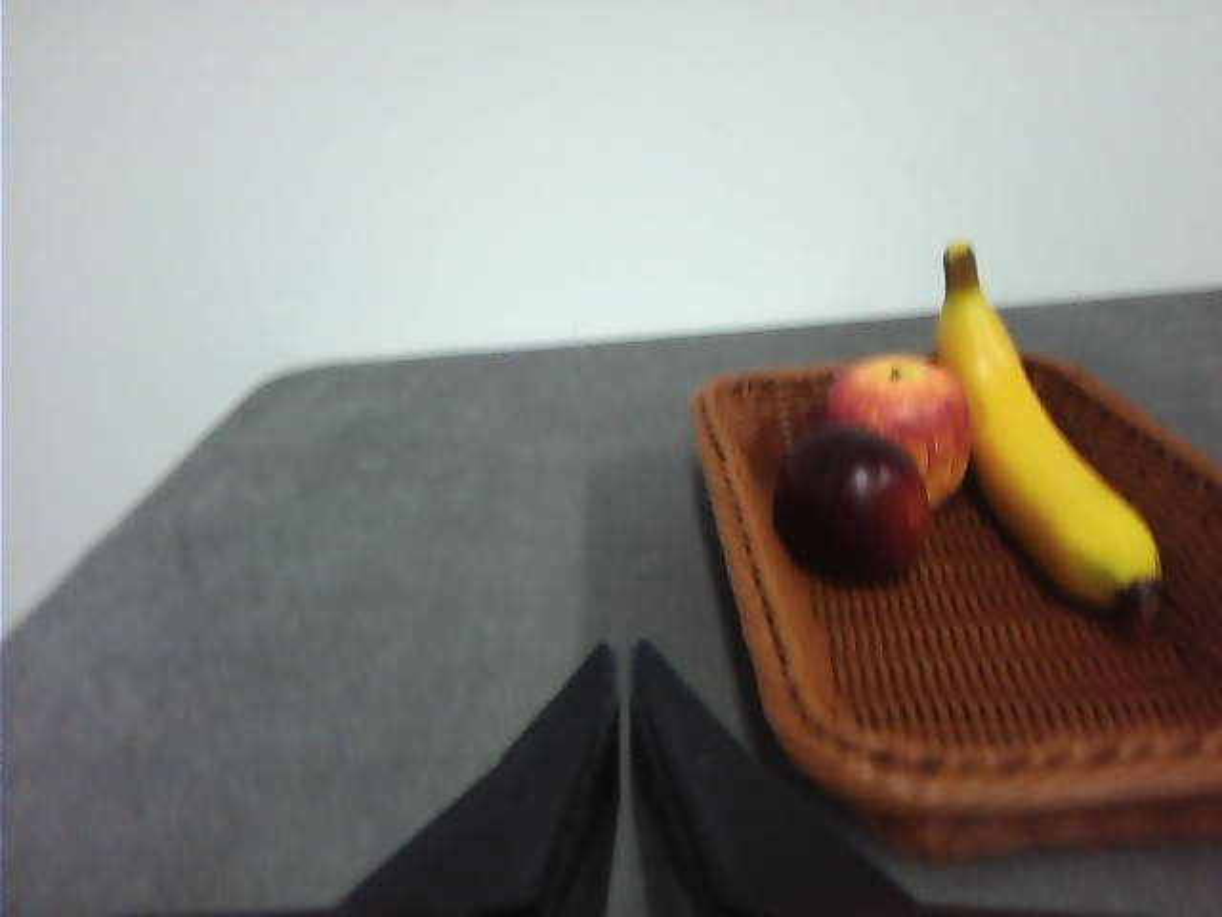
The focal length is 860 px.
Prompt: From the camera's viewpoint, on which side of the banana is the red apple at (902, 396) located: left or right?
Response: Left.

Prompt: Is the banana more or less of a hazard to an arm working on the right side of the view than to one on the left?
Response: More.

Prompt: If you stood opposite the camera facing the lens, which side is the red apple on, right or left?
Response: Left.

